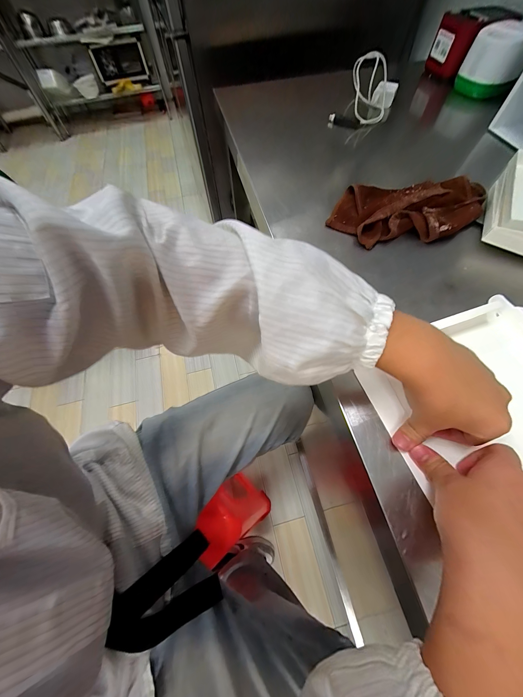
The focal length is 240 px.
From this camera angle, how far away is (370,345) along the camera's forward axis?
177 millimetres

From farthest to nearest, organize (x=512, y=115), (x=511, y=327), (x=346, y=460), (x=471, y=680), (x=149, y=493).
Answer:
(x=346, y=460) → (x=512, y=115) → (x=149, y=493) → (x=511, y=327) → (x=471, y=680)

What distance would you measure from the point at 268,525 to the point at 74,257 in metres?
1.021

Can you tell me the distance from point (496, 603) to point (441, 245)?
0.422 m

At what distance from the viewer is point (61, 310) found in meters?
0.156

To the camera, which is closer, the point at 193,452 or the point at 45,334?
the point at 45,334

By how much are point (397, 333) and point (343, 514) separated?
3.066ft

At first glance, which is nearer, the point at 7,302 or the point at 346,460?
the point at 7,302

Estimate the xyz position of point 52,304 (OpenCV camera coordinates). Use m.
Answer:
(-0.141, -0.029, 0.163)

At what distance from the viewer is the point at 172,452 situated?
0.400 m

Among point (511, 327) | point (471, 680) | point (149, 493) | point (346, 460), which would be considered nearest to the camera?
point (471, 680)

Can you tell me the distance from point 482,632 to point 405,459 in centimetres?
13.3

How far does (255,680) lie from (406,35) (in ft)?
5.357

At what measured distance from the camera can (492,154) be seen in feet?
1.821

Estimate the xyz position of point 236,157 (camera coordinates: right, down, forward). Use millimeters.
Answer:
(-112, -848, 1080)

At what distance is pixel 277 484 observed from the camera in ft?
3.119

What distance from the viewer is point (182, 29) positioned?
2.184ft

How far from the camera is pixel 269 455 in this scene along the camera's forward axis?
99.1cm

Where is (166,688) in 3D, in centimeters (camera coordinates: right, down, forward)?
(-11.7, 42.3, 29.8)

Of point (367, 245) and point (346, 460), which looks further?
point (346, 460)

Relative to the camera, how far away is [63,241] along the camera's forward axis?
147mm

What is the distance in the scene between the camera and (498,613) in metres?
0.130

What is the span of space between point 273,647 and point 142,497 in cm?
27.9
